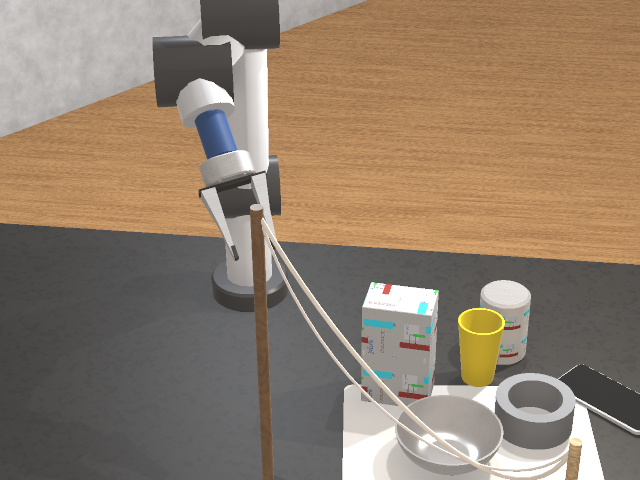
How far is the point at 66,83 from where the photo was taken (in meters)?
4.128

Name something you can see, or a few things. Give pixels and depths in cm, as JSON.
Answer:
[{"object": "can", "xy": [513, 315], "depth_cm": 179.9}]

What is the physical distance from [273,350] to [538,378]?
410mm

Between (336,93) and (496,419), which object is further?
(336,93)

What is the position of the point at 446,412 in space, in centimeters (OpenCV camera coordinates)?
(17.7, 24.1, 171.5)

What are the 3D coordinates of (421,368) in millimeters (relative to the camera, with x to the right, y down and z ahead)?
(142, 180, 1722)

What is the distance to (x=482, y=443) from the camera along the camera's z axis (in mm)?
1678

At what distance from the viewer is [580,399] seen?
1.763 metres

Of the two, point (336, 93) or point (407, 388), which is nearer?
point (407, 388)

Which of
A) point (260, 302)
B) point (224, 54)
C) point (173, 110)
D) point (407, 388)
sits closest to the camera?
point (260, 302)

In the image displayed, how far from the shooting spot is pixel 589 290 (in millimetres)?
2021

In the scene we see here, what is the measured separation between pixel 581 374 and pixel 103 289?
2.585 ft

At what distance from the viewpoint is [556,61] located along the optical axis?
14.781 feet

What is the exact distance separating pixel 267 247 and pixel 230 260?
6.3 centimetres

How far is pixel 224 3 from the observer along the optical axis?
5.362ft

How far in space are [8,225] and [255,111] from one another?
2.200 ft

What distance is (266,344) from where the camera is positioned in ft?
4.731

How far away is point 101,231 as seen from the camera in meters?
2.199
